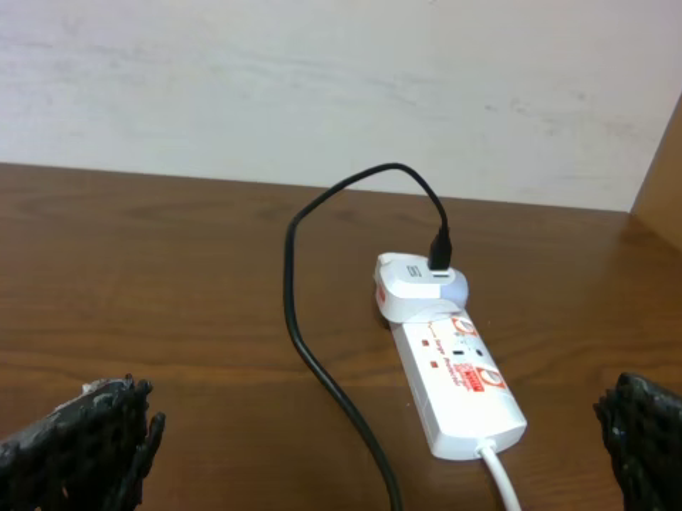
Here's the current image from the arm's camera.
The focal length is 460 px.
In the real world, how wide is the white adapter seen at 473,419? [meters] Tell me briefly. To fit around the white adapter seen at 473,419, the fingers should spread 0.064 meters.
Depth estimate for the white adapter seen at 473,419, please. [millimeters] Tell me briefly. The estimated depth of the white adapter seen at 473,419 from the camera is 284 millimeters.
